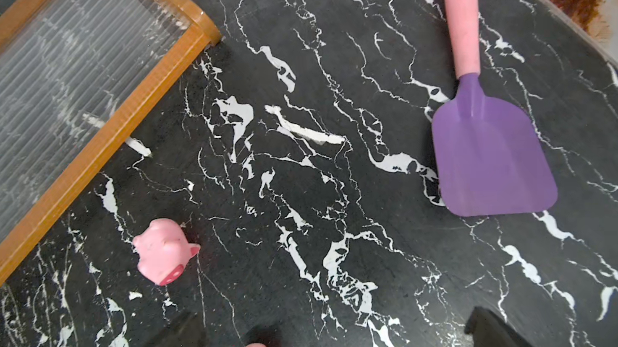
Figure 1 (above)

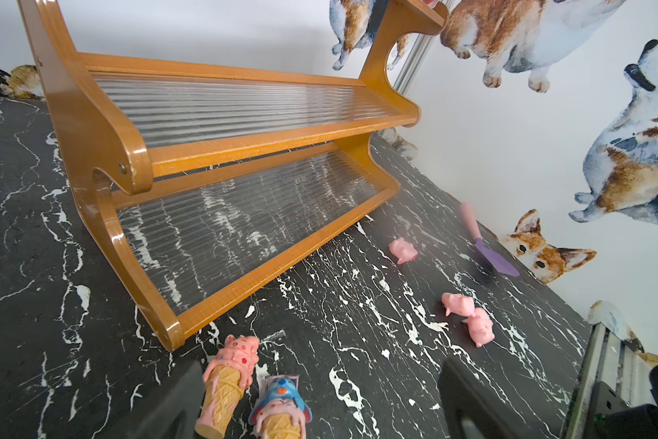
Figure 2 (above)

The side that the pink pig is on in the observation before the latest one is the left.
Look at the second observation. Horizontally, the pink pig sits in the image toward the right.
